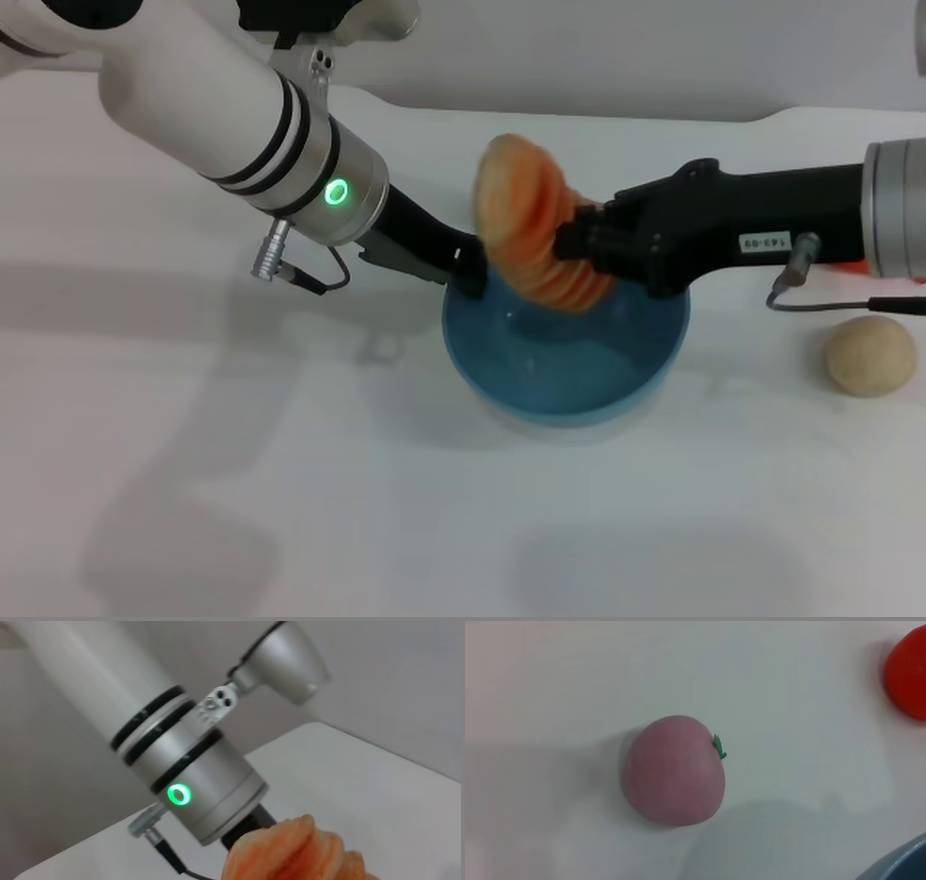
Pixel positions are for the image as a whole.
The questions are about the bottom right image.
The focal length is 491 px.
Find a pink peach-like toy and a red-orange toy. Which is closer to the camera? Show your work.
Pink peach-like toy: at (673, 769), depth ≈ 25.5 cm
Red-orange toy: at (922, 671), depth ≈ 38.0 cm
Comparison: 25.5 < 38.0
Answer: pink peach-like toy
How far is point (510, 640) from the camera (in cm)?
30.8
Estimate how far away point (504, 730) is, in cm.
28.2
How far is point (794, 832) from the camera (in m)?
0.32
